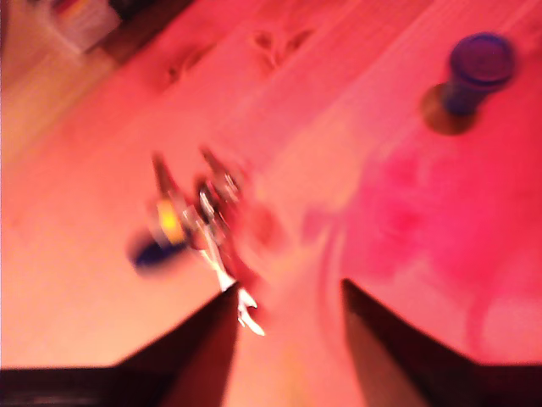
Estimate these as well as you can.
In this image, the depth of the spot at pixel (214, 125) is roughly 26 centimetres.
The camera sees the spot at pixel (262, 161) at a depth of 25 centimetres.
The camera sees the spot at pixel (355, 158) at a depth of 25 centimetres.
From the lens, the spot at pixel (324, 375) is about 21 centimetres away.
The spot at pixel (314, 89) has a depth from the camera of 26 centimetres.
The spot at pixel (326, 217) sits 24 centimetres from the camera.
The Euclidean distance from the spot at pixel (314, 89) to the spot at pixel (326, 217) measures 9 centimetres.
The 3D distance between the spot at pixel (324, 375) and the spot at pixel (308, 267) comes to 6 centimetres.
